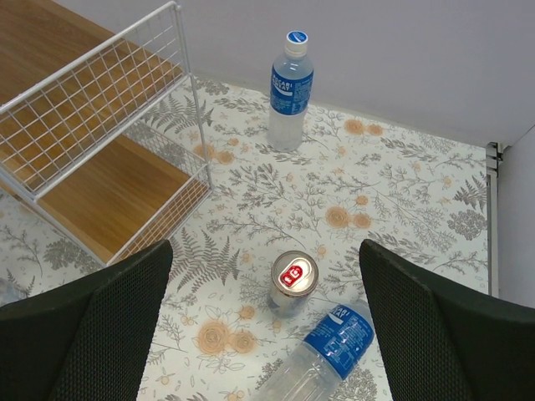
The approach-axis offset between the TCP and the bottom tier at [127, 198] is 26 centimetres.
In the pointing direction, the distance still to close between the jaws and the bottle at [292, 71] is 36 centimetres.
The side offset from the fingertips to the bottle at [292, 71] works out to 3 centimetres to the right.
Straight-line range from the fingertips to the can at [294, 271]: 22 centimetres.
The left/right displacement of the bottom tier at [127, 198] relative to the tool tip is 23 centimetres to the left.
